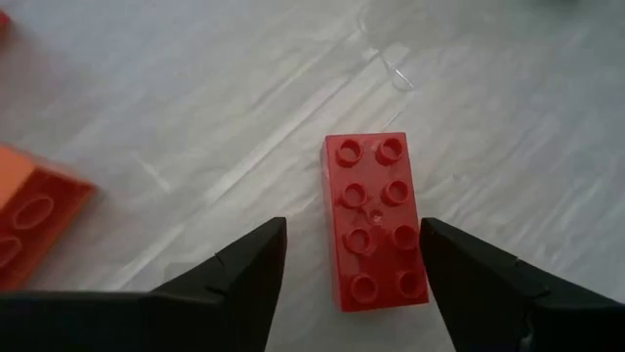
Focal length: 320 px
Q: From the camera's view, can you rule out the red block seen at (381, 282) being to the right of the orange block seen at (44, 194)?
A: No
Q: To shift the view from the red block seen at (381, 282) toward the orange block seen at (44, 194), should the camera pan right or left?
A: Left
